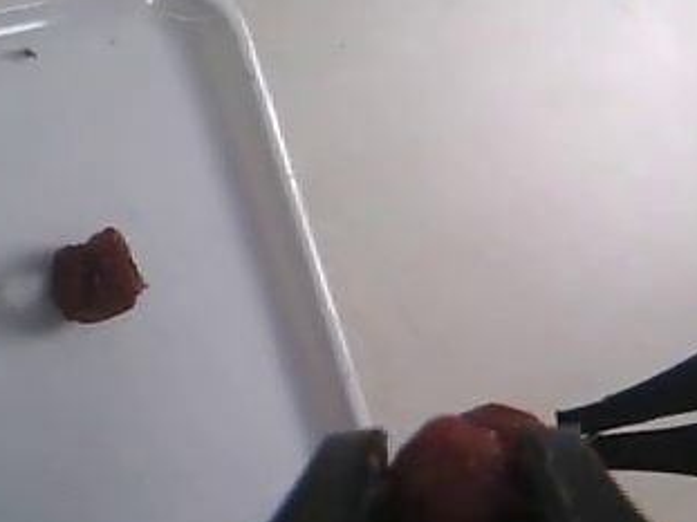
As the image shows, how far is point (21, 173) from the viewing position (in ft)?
1.049

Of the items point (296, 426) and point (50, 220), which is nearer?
point (50, 220)

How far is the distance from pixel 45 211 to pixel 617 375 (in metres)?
0.263

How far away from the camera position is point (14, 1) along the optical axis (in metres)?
0.314

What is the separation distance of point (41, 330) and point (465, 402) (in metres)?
0.169

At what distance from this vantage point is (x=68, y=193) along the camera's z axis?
328mm

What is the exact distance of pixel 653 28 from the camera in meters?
0.502

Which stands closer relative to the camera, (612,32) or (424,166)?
(424,166)

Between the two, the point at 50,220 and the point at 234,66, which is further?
the point at 234,66

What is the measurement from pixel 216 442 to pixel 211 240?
6.4 centimetres

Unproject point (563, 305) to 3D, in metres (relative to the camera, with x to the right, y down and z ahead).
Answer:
(0.090, 0.019, 0.458)

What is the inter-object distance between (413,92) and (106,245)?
14.6cm

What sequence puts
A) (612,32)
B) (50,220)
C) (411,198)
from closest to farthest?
(50,220) < (411,198) < (612,32)

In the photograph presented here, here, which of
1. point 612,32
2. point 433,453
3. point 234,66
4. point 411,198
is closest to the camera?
point 433,453

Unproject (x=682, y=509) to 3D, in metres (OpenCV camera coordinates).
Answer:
(0.153, 0.114, 0.502)

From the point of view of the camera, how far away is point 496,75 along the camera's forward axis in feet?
1.442

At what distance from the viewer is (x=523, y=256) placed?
0.445 m

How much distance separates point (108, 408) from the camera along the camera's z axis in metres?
0.334

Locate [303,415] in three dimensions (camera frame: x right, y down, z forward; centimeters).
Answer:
(-1.5, 5.2, 37.5)

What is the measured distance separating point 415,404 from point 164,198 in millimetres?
125

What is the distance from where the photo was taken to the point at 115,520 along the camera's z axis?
0.334m

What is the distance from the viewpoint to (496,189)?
0.437 m

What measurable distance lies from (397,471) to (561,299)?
1.171ft
